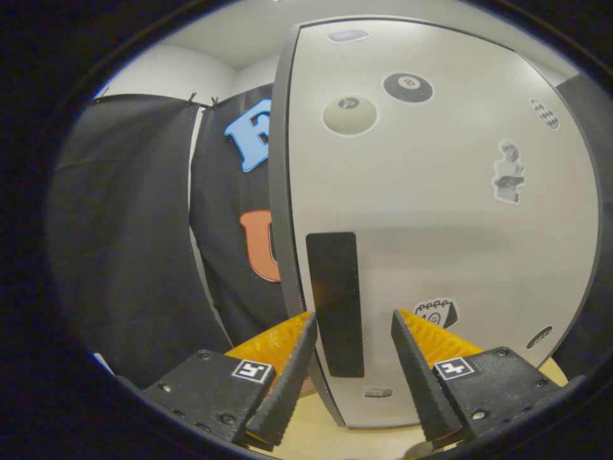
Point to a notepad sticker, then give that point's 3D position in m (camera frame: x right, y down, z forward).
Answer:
(437,313), at (0.111, 0.085, 0.143)

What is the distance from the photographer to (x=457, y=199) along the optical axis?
0.13 meters

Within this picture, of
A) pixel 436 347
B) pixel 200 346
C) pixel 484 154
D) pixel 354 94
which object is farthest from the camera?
pixel 200 346

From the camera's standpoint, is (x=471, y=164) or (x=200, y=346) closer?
(x=471, y=164)

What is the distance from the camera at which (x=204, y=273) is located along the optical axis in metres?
0.88

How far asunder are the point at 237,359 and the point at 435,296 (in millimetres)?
157

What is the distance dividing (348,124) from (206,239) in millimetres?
875

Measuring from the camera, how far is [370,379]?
6.87 inches

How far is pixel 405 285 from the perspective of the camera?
0.15m

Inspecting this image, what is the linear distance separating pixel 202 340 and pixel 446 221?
107.2cm

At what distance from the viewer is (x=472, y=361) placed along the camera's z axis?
48 millimetres

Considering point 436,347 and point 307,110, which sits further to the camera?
point 307,110

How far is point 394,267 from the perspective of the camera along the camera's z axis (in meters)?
0.15

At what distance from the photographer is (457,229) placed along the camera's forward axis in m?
0.13

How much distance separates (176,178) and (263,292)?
702mm

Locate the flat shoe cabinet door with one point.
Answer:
(442, 210)

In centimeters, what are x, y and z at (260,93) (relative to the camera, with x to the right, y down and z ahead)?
(-26.9, -76.0, 80.3)

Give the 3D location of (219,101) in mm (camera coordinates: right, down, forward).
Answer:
(-551, -839, 909)

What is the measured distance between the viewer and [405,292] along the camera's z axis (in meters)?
0.15

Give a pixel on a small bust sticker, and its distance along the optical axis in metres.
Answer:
(508, 172), 0.107 metres
